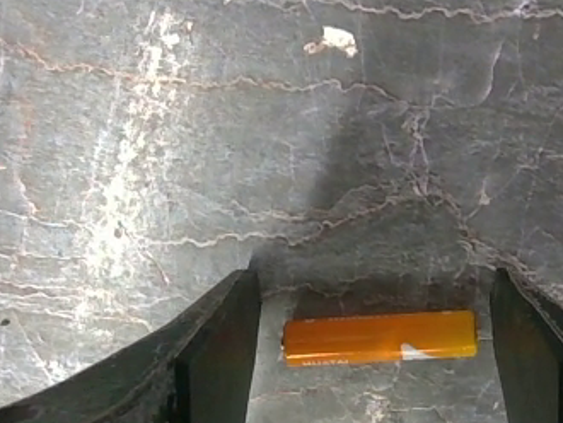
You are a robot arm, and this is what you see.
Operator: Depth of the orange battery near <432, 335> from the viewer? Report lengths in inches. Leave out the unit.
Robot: 5.7
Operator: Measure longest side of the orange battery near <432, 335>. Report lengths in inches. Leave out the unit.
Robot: 1.7
